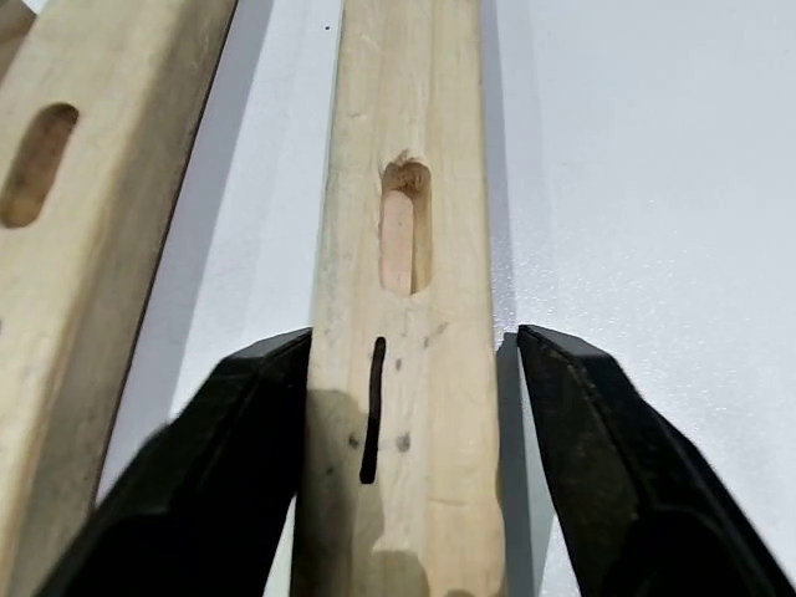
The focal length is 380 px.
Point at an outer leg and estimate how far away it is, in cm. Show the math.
Pixel: (398, 149)
Edges: (314, 298), (490, 298)
Size in pixels = 490 - 314 = 176 px
Actual size ~ 4.1 cm
Depth = focal length * actual size / size in pixels = 380 * 4.1 / 176 = 8.9 cm
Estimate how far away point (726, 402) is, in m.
0.10
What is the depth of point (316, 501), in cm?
7.3
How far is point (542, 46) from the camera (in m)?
0.14
